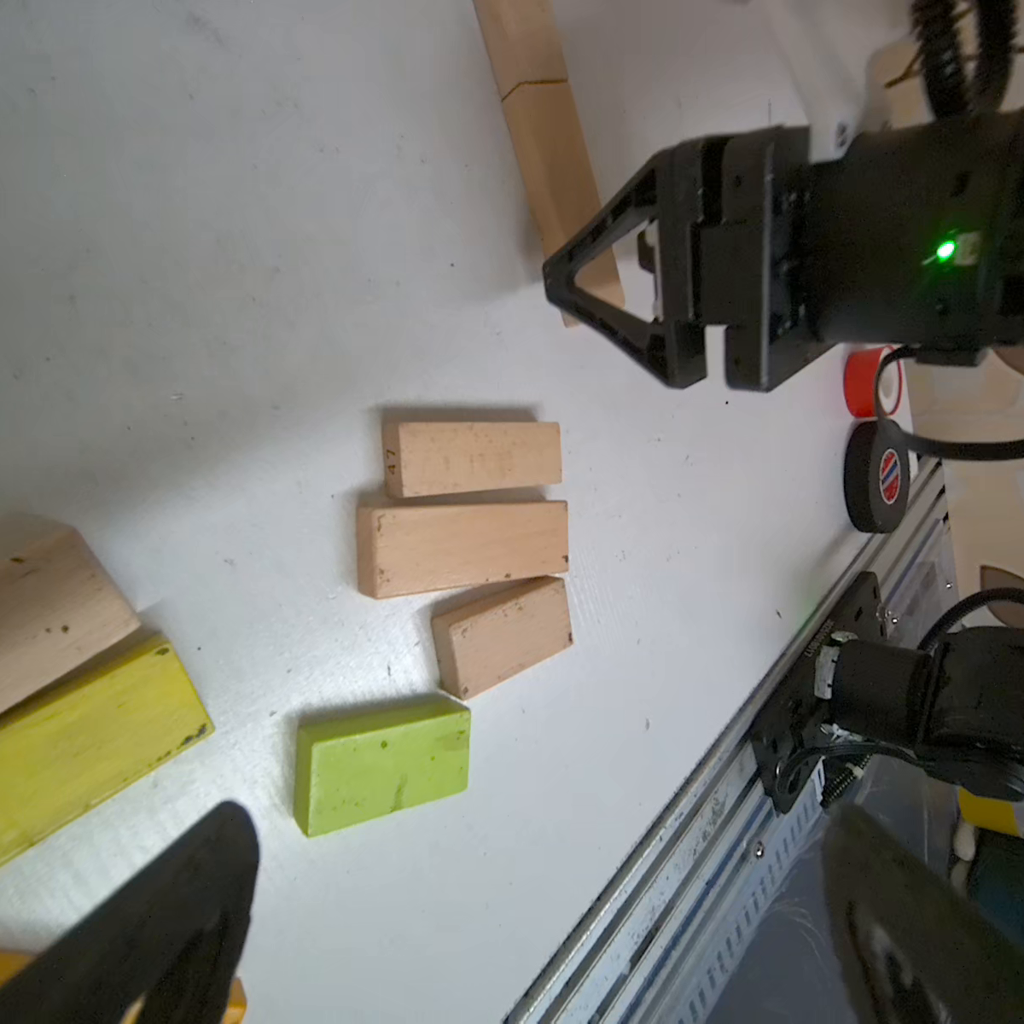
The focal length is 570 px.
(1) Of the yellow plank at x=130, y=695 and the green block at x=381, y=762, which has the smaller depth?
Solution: yellow plank
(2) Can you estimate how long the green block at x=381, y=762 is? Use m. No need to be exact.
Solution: 0.06
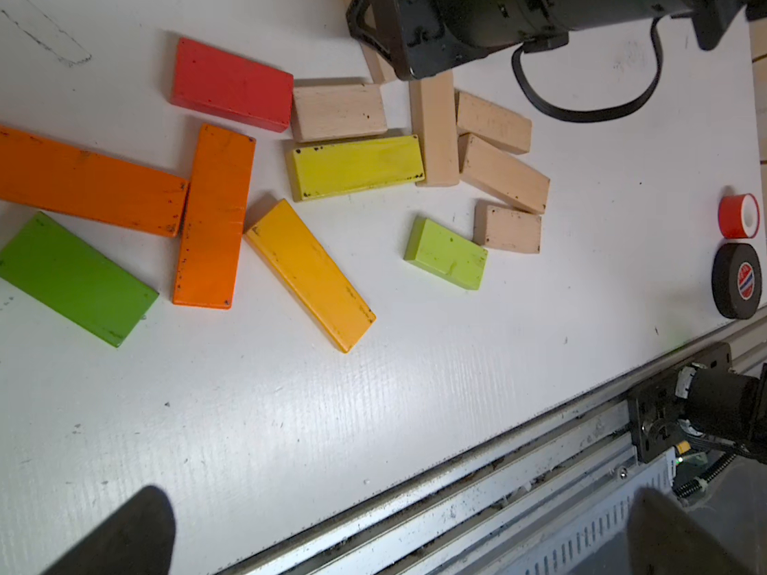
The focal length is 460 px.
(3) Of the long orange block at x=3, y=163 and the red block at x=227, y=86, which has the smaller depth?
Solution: long orange block
